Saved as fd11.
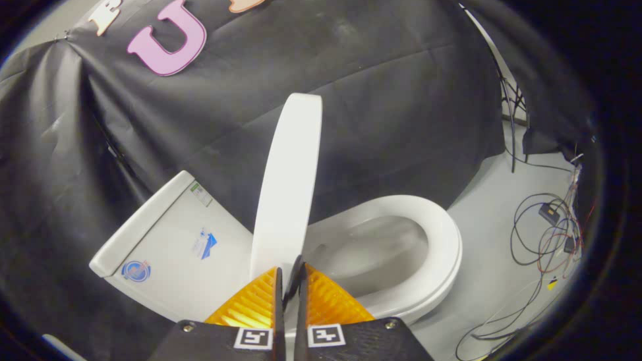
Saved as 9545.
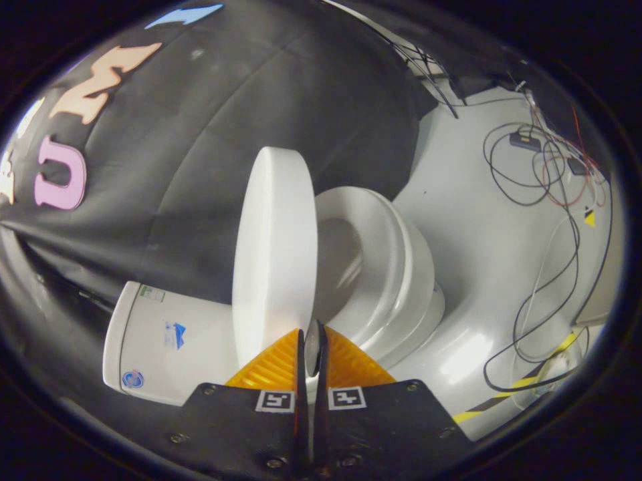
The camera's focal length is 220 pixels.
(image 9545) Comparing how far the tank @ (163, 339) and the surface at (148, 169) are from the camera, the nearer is the tank @ (163, 339).
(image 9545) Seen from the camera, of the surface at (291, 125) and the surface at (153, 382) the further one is the surface at (291, 125).
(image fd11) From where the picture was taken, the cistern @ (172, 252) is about 302 millimetres away.
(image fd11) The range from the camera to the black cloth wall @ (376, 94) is 592 millimetres.
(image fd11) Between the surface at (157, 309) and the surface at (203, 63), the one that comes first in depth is the surface at (157, 309).
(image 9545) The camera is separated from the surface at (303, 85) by 453 millimetres.
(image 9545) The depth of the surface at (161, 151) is 441 millimetres.
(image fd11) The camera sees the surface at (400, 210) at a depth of 467 millimetres.
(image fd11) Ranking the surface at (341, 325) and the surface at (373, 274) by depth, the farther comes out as the surface at (373, 274).
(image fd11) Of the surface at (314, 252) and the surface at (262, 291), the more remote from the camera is the surface at (314, 252).
